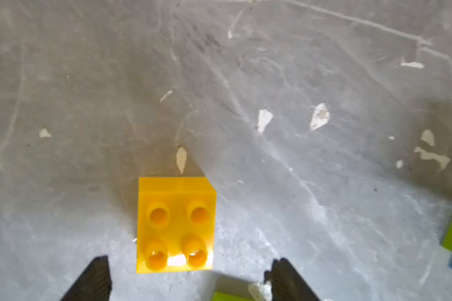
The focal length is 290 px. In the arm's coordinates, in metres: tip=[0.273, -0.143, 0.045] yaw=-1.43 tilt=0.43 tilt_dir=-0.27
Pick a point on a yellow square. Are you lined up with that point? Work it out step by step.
Yellow square: pixel (175, 200)
Spot straight below the gripper: (178, 247)
Error right in the picture: about -0.001 m
Error up in the picture: about 0.016 m
Picture right, in the arm's axes = (cos(yaw), sin(yaw)) = (cos(-1.43), sin(-1.43)) = (0.140, -0.990)
Picture up, in the arm's axes = (-sin(yaw), cos(yaw)) = (0.990, 0.140)
Move = error right * picture right + error up * picture up = -0.001 * (0.140, -0.990) + 0.016 * (0.990, 0.140) = (0.016, 0.003) m
Goal = tip + move = (0.273, -0.143) + (0.016, 0.003) = (0.289, -0.140) m
Length of the move = sqrt(0.016^2 + 0.003^2) = 0.016 m
Lined up (within 0.02 m)? 0.016 < 0.02, so yes
